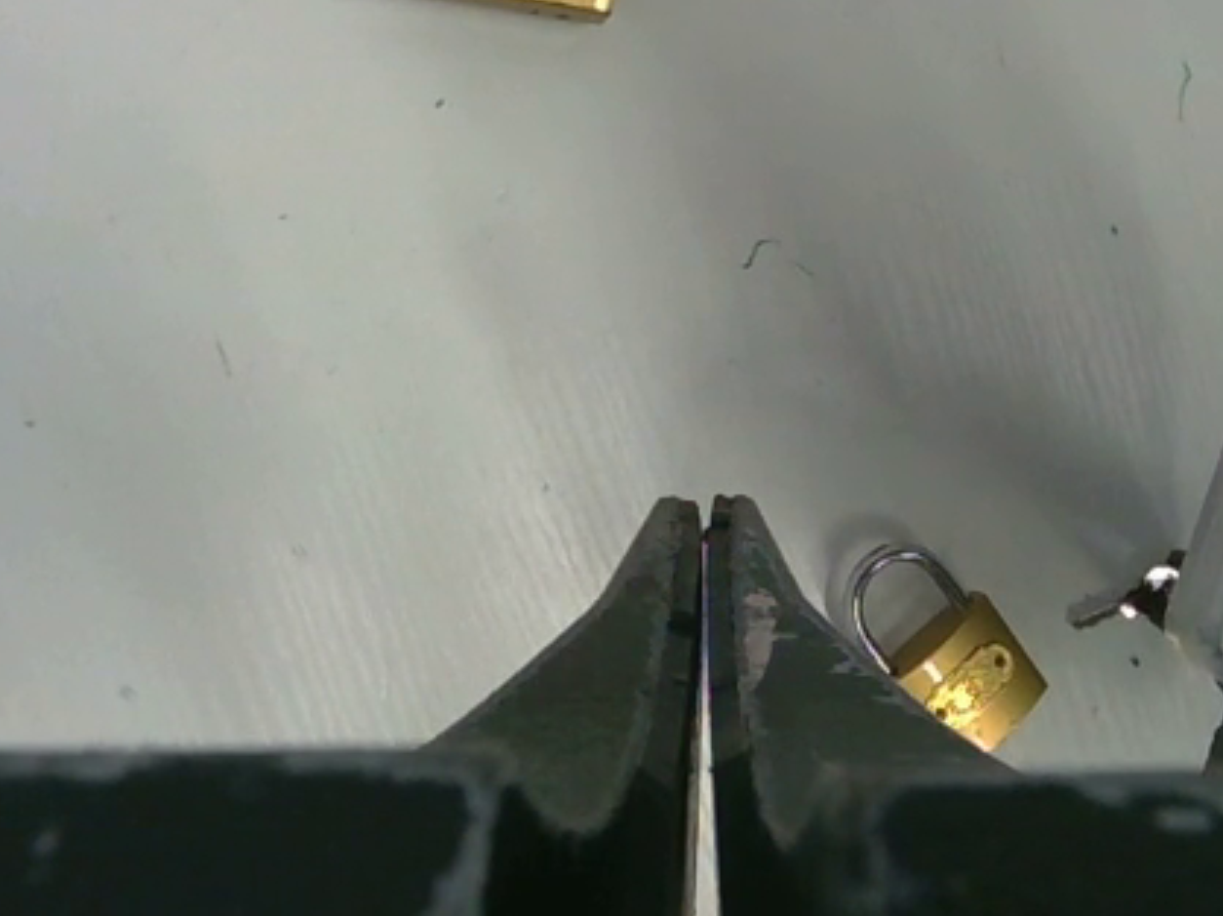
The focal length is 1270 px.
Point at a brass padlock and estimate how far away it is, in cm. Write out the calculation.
Pixel: (964, 668)
Opposite edges: (860, 566), (1025, 715)
Apparent span = sqrt((1025 - 860)**2 + (715 - 566)**2) = 222 px
Physical span ~ 5.5 cm
Depth = focal length * physical span / apparent span = 1270 * 5.5 / 222 = 31.5 cm
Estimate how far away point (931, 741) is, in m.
0.079
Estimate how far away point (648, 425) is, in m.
0.295
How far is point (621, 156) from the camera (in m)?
0.294
